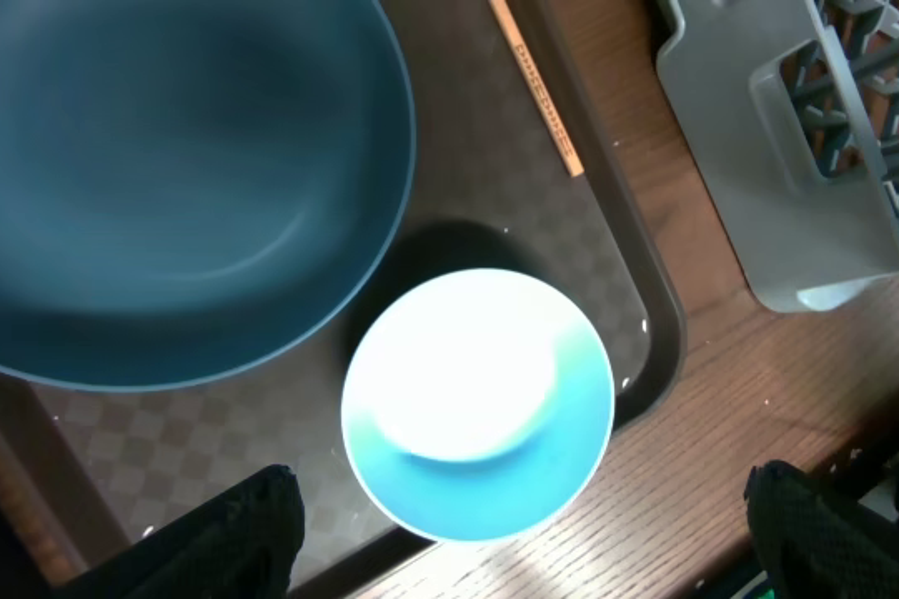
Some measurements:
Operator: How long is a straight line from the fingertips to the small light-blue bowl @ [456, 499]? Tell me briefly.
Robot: My estimate: 6.9 in.
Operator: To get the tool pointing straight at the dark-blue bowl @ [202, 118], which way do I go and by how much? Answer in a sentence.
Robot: It needs 5.6 in to the left and 1.6 in up.
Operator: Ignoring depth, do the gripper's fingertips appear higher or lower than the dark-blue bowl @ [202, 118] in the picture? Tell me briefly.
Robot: The gripper's fingertips are lower in the picture.
